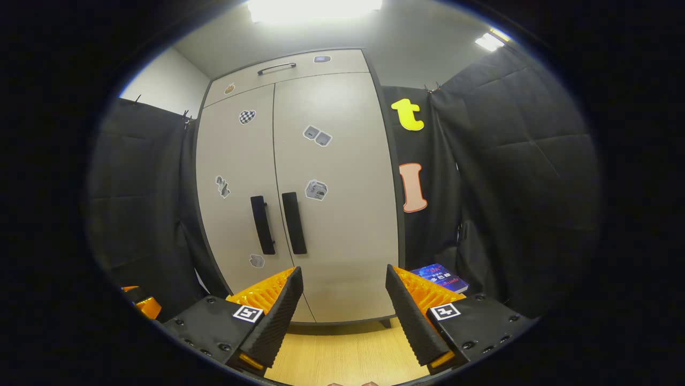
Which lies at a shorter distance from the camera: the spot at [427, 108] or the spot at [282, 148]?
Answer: Of the spot at [427, 108] and the spot at [282, 148], the camera is closer to the spot at [282, 148].
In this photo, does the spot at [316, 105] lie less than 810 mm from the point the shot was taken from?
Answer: yes
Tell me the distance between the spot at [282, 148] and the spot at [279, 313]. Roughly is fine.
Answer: The estimated distance from the spot at [279, 313] to the spot at [282, 148] is 345 mm.
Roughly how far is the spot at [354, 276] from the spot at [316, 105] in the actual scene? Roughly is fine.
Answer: The Euclidean distance from the spot at [354, 276] to the spot at [316, 105] measures 462 mm.
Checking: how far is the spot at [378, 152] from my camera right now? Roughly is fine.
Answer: In camera coordinates, the spot at [378, 152] has a depth of 348 mm.
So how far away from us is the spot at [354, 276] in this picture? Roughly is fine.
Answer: The distance from the camera to the spot at [354, 276] comes out to 374 mm.
